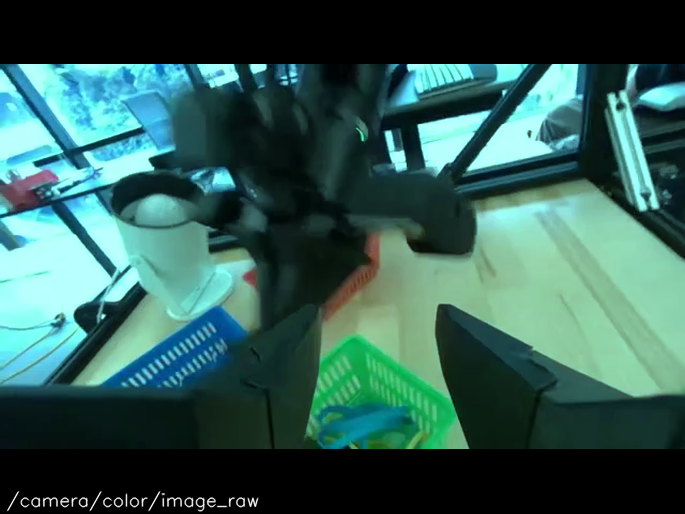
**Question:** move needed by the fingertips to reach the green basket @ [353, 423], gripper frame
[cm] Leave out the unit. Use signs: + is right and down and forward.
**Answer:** (-0.4, 15.7, 11.5)

